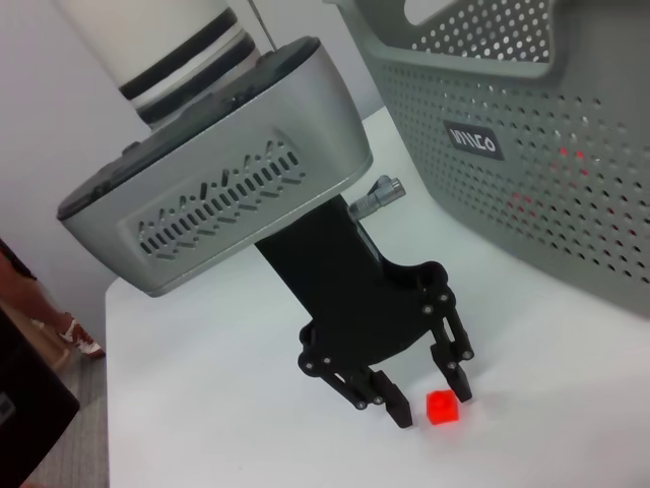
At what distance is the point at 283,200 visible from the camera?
21.8cm

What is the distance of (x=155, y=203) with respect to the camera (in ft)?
0.706

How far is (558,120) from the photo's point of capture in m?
0.285

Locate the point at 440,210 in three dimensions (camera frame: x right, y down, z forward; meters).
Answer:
(0.093, -0.031, 0.523)

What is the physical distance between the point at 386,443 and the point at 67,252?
551mm

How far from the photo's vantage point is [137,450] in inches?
18.08

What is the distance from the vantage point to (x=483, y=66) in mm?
301

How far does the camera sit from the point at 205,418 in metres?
0.451

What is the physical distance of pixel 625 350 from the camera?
328 mm

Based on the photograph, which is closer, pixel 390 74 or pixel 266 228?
pixel 266 228

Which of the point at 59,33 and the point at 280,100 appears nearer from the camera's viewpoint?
the point at 280,100

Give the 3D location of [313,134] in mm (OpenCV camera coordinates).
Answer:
(-6, -38, 204)

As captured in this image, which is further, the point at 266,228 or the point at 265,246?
the point at 265,246

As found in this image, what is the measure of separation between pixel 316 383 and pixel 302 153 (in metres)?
0.250

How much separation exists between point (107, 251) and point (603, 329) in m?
0.265

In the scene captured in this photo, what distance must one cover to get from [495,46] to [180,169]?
1.369 feet

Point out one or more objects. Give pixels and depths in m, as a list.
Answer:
- storage bin (528,154): 0.324 m
- small red block (442,408): 0.342 m

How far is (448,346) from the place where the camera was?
32.2 centimetres
